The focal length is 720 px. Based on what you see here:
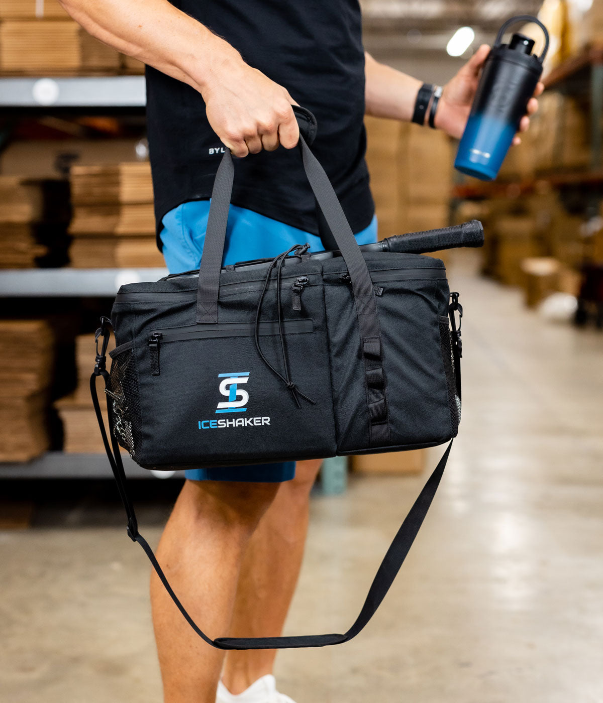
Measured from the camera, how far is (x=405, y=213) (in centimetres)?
257

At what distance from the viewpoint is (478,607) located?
5.16 feet

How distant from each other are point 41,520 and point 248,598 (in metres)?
1.21

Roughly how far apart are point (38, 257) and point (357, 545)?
1202mm

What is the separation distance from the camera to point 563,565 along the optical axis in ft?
5.89

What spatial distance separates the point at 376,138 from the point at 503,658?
171 cm

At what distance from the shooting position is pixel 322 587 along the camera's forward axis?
1.67 m

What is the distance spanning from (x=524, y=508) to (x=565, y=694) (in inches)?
37.7

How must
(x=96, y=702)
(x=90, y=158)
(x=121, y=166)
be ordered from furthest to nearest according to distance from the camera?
(x=90, y=158) → (x=121, y=166) → (x=96, y=702)

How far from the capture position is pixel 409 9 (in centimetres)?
1602

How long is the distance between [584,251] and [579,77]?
6.20ft

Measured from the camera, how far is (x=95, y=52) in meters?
1.85

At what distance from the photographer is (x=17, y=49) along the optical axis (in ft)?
6.28

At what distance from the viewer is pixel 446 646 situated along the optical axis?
4.63ft

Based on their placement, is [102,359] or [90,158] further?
[90,158]

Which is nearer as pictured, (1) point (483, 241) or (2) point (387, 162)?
(1) point (483, 241)

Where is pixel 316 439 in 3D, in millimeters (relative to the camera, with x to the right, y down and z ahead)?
(15, 90, 734)

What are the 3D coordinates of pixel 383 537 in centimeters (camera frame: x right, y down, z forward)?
(22, 51, 196)

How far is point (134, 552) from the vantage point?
1881 millimetres

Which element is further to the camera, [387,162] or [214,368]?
[387,162]

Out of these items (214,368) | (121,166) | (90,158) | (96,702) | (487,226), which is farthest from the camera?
(487,226)

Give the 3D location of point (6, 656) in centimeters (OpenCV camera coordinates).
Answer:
(-57, 59, 139)

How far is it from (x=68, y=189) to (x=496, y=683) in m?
1.75
